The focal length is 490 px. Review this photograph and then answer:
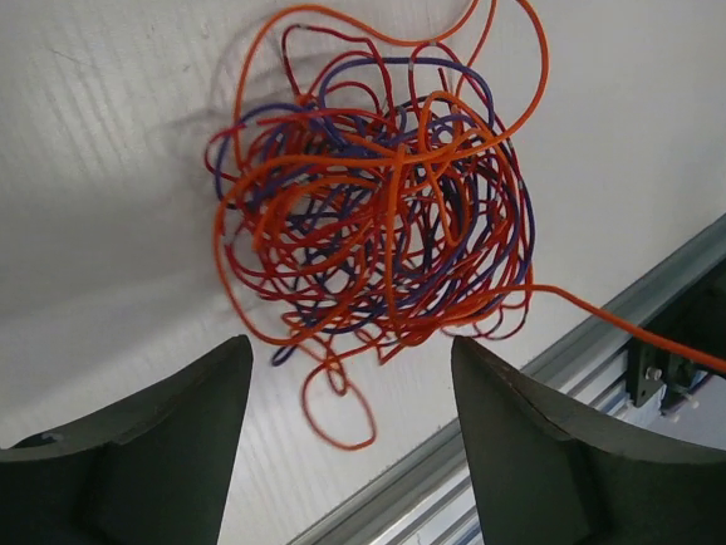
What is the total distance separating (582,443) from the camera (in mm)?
68

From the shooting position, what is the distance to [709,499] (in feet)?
0.139

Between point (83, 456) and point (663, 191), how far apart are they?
381 mm

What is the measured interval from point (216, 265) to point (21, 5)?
3.41 inches

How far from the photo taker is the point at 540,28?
0.715 ft

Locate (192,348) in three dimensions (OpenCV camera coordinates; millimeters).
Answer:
(-61, 27, 167)

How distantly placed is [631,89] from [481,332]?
16.6 cm

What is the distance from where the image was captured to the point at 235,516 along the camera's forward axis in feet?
0.650

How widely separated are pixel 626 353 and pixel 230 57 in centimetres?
36.1

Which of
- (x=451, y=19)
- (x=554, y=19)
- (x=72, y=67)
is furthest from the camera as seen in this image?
(x=554, y=19)

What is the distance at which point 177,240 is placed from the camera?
155mm

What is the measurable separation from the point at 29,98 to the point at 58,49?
1.5cm

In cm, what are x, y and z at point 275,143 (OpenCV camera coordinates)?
(-3.0, -4.2, 16.0)

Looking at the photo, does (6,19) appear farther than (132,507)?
Yes

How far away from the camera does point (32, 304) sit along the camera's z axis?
135 mm

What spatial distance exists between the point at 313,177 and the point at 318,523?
0.170 meters

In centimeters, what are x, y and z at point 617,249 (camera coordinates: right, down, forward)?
(16.9, -1.5, 32.5)

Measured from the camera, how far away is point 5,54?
0.390 feet

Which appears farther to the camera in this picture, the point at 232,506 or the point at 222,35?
the point at 232,506

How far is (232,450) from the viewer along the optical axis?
4.82 inches

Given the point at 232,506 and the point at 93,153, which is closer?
the point at 93,153

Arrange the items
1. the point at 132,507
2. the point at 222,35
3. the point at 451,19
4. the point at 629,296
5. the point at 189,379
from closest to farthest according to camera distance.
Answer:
the point at 132,507
the point at 189,379
the point at 222,35
the point at 451,19
the point at 629,296

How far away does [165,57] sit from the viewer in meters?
0.140
